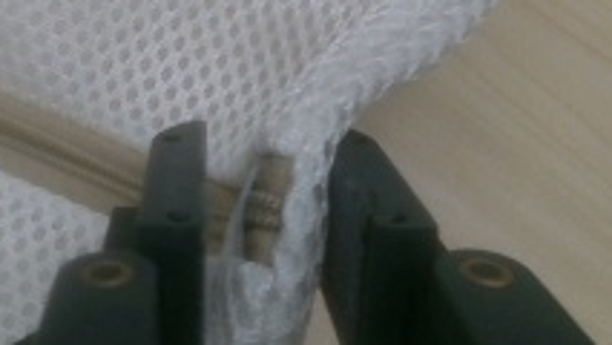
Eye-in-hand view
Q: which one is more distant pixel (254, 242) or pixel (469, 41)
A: Pixel (469, 41)
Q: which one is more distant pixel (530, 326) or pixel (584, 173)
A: Pixel (584, 173)
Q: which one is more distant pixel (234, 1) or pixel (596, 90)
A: Pixel (596, 90)
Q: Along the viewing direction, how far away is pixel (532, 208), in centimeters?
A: 17.4 centimeters
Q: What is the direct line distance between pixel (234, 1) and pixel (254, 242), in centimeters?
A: 6.7 centimeters
